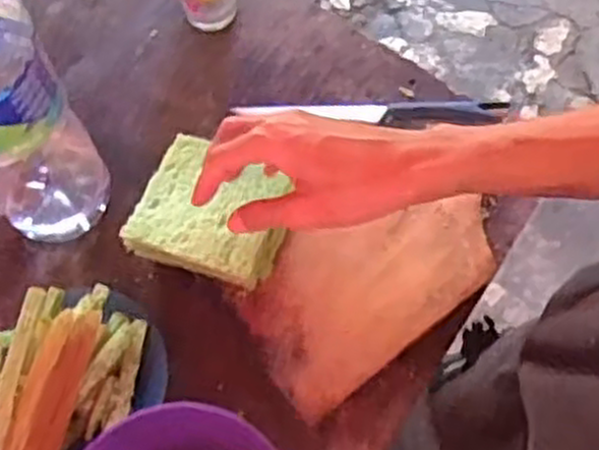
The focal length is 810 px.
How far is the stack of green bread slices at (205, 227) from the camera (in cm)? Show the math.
Opposite edges: (146, 185), (280, 246)
Physical size ≈ 11.3 cm
Size in the image = sqrt((280 - 146)^2 + (246 - 185)^2) = 147 px
Distance from the camera = focal length * physical size / size in the image = 810 * 11.3 / 147 = 62.3 cm
